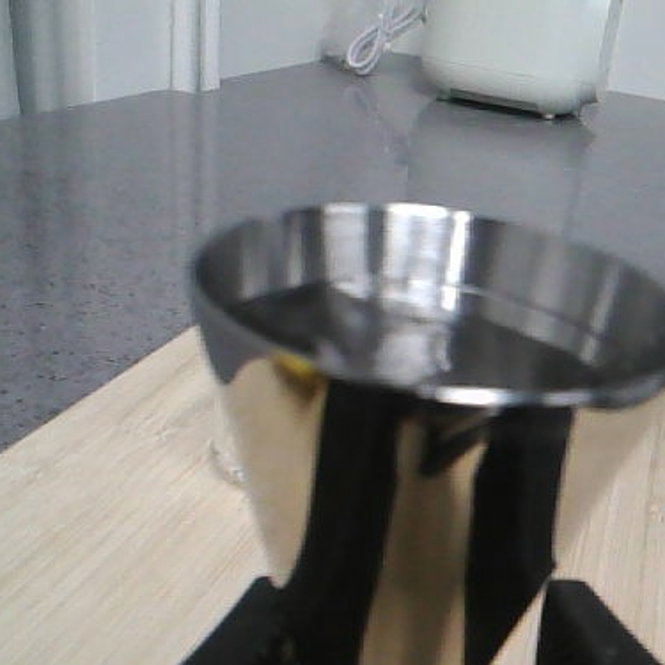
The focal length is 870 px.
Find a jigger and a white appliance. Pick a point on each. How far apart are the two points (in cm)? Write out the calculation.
Jigger: at (412, 353), depth ≈ 10.0 cm
White appliance: at (525, 54), depth ≈ 94.3 cm
Difference in the image plane ≈ 37.4 cm
Depth difference = 94.3 − 10.0 = 84.3 cm
Total distance = √(difference in the image plane² + depth difference²) = √(37.4² + 84.3²) = 92.2 cm
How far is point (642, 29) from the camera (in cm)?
123.4
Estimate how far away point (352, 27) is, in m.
1.107
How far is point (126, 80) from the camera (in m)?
0.792
